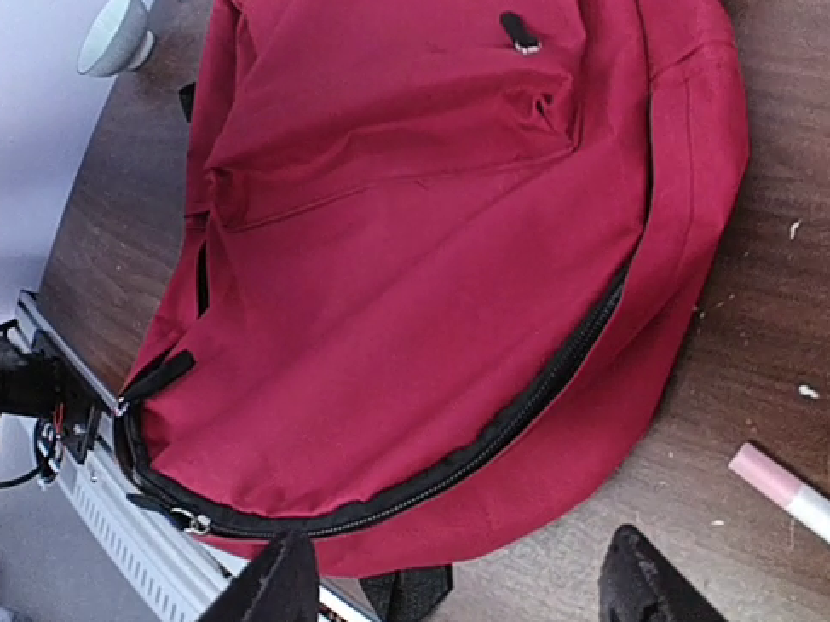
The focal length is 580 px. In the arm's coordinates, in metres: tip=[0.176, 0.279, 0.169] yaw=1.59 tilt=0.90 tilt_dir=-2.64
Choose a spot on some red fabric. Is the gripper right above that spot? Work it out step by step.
Red fabric: at (421, 196)
Going straight down, the gripper lands at: (646, 486)
Offset right in the image ≈ -0.080 m
Offset up in the image ≈ 0.134 m
Image right, in the arm's axes = (cos(yaw), sin(yaw)) = (cos(1.59), sin(1.59)) = (-0.019, 1.000)
Image up, in the arm's axes = (-sin(yaw), cos(yaw)) = (-1.000, -0.019)
Move = offset right × image right + offset up × image up = -0.080 × (-0.019, 1.000) + 0.134 × (-1.000, -0.019) = (-0.132, -0.083) m
Target = tip + move = (0.176, 0.279) + (-0.132, -0.083) = (0.044, 0.196) m
Length of the move = √((-0.132)² + (-0.083)²) = 0.156 m
Lined up (within 0.02 m)? 0.156 ≥ 0.02, so no
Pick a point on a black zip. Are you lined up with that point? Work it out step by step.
Black zip: at (193, 512)
Going straight down, the gripper lands at: (646, 486)
Offset right in the image ≈ -0.138 m
Offset up in the image ≈ -0.007 m
Image right, in the arm's axes = (cos(yaw), sin(yaw)) = (cos(1.59), sin(1.59)) = (-0.019, 1.000)
Image up, in the arm's axes = (-sin(yaw), cos(yaw)) = (-1.000, -0.019)
Move = offset right × image right + offset up × image up = -0.138 × (-0.019, 1.000) + (-0.007) × (-1.000, -0.019) = (0.010, -0.138) m
Target = tip + move = (0.176, 0.279) + (0.010, -0.138) = (0.186, 0.141) m
Length of the move = √(0.010² + (-0.138)²) = 0.138 m
Lined up (within 0.02 m)? 0.138 ≥ 0.02, so no
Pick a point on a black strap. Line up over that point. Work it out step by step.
Black strap: at (406, 597)
Going straight down, the gripper lands at: (646, 486)
Offset right in the image ≈ -0.119 m
Offset up in the image ≈ -0.057 m
Image right, in the arm's axes = (cos(yaw), sin(yaw)) = (cos(1.59), sin(1.59)) = (-0.019, 1.000)
Image up, in the arm's axes = (-sin(yaw), cos(yaw)) = (-1.000, -0.019)
Move = offset right × image right + offset up × image up = -0.119 × (-0.019, 1.000) + (-0.057) × (-1.000, -0.019) = (0.059, -0.118) m
Target = tip + move = (0.176, 0.279) + (0.059, -0.118) = (0.235, 0.161) m
Length of the move = √(0.059² + (-0.118)²) = 0.132 m
Lined up already (within 0.02 m)? 0.132 ≥ 0.02, so no
